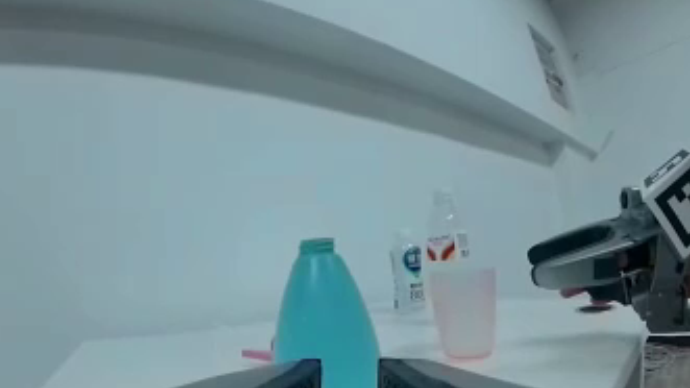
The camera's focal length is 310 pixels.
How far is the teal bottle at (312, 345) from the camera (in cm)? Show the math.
True size ≈ 6.7 cm
Endpoints: (276, 345), (376, 345)
Size in pixels = 376 - 276 = 100 px
Depth = focal length × true size / size in pixels = 310 × 6.7 / 100 = 20.8 cm
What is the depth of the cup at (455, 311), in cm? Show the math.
True size ≈ 6.7 cm
Endpoints: (434, 311), (495, 311)
Size in pixels = 495 - 434 = 61 px
Depth = focal length × true size / size in pixels = 310 × 6.7 / 61 = 34.0 cm
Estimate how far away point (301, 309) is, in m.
0.198
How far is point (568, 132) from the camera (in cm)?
167.4
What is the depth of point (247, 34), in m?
0.740
